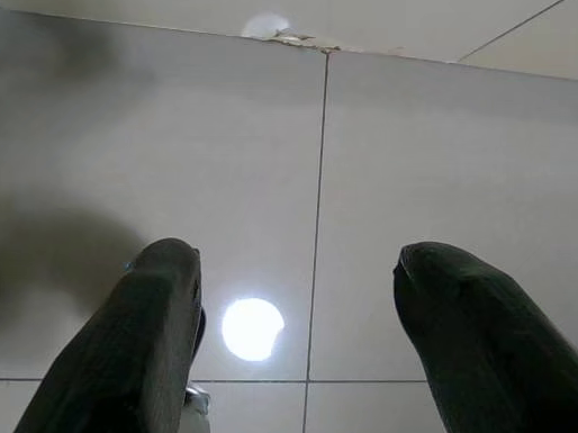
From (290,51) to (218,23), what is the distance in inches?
5.76

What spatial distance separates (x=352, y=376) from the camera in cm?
72.8

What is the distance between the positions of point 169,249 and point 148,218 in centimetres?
59.6

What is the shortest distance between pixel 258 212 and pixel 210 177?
0.290 ft

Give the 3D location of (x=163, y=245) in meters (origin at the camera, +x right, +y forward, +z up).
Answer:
(-0.026, 0.093, -0.006)

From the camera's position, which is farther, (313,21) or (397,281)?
(313,21)

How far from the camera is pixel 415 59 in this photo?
74.2 centimetres

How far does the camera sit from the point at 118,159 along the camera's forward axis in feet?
2.119

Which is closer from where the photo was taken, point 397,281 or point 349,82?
point 397,281

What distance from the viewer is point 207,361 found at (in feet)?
2.232

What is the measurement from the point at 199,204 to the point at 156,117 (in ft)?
0.462

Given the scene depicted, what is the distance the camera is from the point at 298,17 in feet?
1.864

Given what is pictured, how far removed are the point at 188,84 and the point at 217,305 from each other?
0.331 m

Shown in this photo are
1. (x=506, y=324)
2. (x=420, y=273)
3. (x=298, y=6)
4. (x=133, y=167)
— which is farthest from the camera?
(x=133, y=167)

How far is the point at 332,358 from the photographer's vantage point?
2.365 ft

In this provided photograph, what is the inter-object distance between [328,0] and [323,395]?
1.845 ft

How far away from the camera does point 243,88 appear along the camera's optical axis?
26.96 inches

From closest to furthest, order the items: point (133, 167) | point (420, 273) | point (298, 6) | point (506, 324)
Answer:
1. point (506, 324)
2. point (420, 273)
3. point (298, 6)
4. point (133, 167)

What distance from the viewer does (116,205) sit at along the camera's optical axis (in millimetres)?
647

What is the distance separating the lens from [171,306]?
0.231ft

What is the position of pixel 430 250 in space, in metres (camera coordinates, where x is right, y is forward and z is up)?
(0.028, 0.091, -0.007)

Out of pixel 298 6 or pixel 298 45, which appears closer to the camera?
pixel 298 6

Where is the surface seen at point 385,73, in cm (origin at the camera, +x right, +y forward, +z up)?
(15.1, 73.4, 22.6)
